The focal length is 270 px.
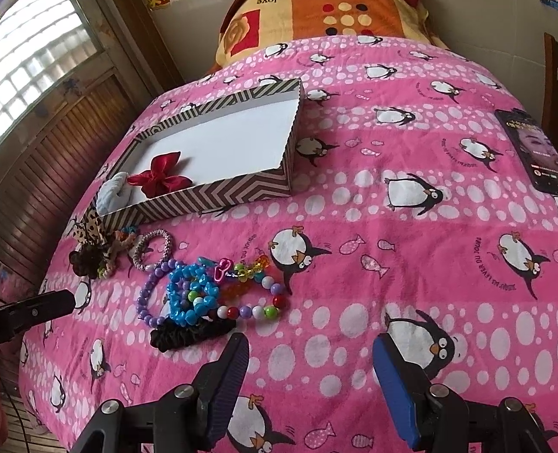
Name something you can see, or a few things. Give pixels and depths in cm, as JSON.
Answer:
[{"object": "black scrunchie", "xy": [192, 332], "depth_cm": 18.1}]

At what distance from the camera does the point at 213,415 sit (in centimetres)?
6.3

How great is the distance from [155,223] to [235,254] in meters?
0.14

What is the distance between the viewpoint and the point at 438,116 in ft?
0.91

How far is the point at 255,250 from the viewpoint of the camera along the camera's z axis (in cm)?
22.6

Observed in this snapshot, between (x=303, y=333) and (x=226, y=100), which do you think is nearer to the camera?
(x=303, y=333)

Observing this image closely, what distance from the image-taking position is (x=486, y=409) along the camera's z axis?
0.05 meters

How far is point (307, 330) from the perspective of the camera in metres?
0.17

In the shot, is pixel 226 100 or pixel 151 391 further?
pixel 226 100

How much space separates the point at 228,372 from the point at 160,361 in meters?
0.14

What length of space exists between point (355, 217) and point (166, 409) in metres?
0.20

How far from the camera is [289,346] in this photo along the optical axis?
16.6cm

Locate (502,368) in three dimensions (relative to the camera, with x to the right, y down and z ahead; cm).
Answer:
(14.4, 8.6, 10.7)

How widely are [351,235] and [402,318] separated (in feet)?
0.26

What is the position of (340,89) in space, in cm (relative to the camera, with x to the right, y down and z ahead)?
(8.9, -22.0, 37.1)

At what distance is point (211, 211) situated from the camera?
0.28m

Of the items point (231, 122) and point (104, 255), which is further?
point (231, 122)

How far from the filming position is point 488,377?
0.11 meters
